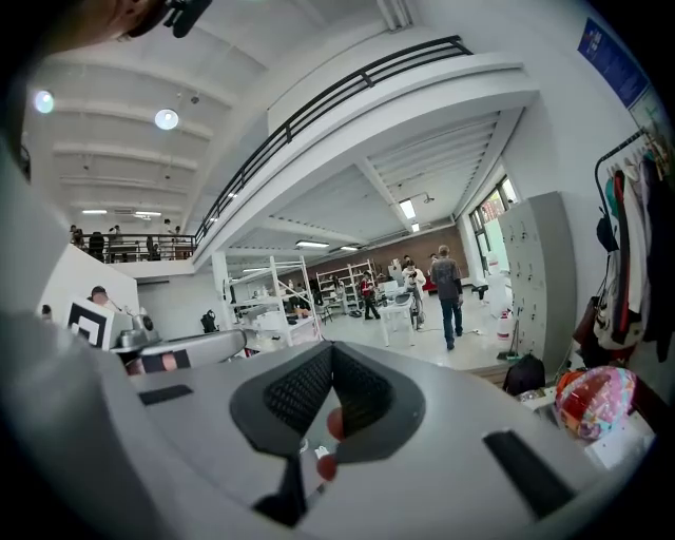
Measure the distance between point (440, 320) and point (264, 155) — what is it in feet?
16.622

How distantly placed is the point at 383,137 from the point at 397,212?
98.87 inches

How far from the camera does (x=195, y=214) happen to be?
5.456m

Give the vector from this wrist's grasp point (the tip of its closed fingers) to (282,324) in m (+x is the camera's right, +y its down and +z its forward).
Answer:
(-0.734, 0.790, 1.953)

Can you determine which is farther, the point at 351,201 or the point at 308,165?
the point at 351,201

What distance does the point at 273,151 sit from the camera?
2141 millimetres

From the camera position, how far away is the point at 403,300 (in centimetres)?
286.4

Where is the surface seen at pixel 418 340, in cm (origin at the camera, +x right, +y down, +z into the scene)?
(161.2, 150.0, 272.8)

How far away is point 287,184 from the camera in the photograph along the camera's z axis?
1710mm

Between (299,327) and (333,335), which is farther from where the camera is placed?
(333,335)

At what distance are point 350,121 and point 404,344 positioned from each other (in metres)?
3.491

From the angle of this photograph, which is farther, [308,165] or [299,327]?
[299,327]

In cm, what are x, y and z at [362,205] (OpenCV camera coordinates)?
(56.6, -124.5, 324.6)

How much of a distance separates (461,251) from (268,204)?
19.897 ft

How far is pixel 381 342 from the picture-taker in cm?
308.5

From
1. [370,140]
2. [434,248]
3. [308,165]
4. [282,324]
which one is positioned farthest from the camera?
[434,248]

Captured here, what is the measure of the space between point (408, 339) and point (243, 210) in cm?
384.2

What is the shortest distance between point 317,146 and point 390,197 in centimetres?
169.1

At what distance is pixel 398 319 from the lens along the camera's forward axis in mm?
4220

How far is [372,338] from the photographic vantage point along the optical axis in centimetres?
339.1

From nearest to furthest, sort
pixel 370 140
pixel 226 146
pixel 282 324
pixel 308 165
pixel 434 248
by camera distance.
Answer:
pixel 370 140 < pixel 308 165 < pixel 282 324 < pixel 226 146 < pixel 434 248

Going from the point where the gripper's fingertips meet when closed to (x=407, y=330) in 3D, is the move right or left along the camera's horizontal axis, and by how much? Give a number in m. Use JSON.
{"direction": "right", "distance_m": 1.658}

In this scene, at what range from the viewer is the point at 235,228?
7.926 feet

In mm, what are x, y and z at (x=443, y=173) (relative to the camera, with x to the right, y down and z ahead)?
(1965, -1642, 2344)

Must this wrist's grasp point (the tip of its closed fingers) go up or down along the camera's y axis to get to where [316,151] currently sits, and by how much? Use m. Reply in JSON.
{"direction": "up", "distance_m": 1.229}

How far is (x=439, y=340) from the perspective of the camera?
248.4 cm

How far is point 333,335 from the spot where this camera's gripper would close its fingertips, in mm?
4318
